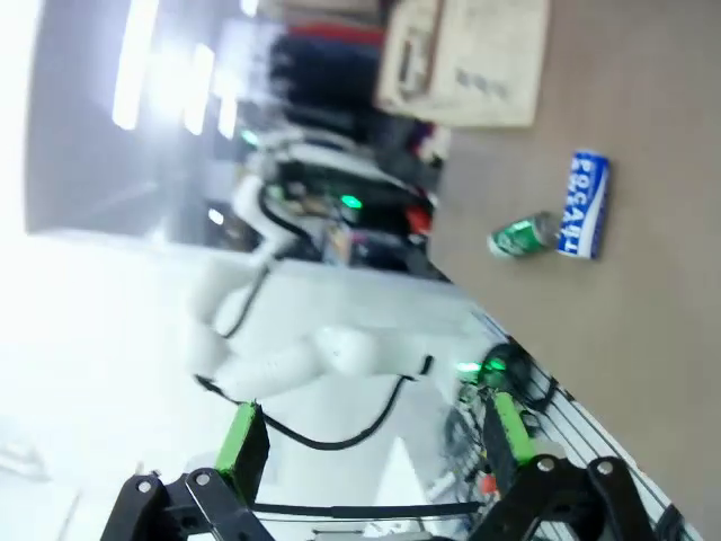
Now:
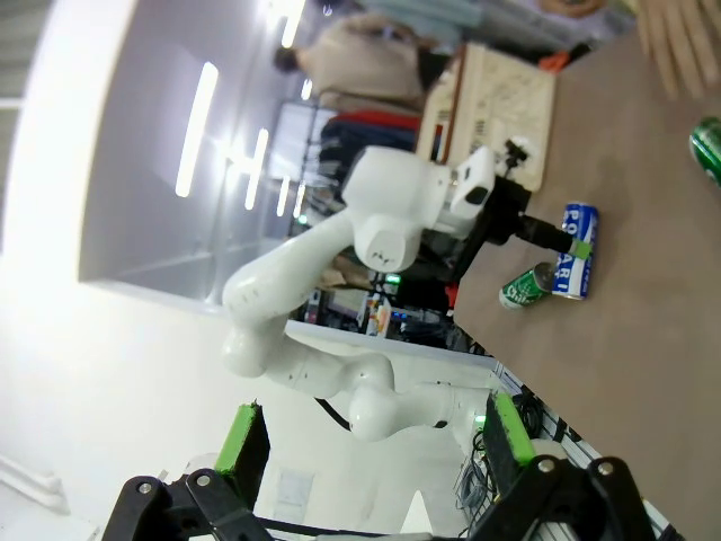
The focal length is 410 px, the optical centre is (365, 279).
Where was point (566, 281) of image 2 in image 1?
[575, 241]
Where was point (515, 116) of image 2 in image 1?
[509, 41]
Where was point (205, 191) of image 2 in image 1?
[149, 118]
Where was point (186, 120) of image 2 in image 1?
[125, 47]
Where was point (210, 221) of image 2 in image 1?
[155, 149]
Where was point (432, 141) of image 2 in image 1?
[399, 60]
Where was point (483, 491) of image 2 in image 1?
[469, 443]
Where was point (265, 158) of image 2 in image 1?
[210, 79]
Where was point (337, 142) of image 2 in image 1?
[288, 59]
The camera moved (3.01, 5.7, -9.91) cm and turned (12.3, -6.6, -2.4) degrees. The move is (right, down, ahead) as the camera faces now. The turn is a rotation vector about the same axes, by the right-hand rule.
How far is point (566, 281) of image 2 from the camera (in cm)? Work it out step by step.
Match in image 1: (575, 241)
Lens distortion: too large to triangulate
Depth by eye ≈ 52.4 cm
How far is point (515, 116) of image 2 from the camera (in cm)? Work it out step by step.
Match in image 1: (509, 41)
Lens distortion: too large to triangulate
Depth by eye ≈ 68.9 cm
